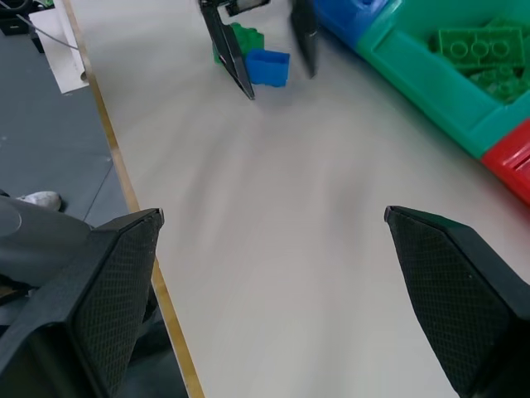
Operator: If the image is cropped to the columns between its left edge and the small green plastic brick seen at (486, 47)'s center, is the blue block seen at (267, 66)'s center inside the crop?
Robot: yes
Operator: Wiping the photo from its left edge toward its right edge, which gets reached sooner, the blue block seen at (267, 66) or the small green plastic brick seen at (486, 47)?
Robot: the blue block
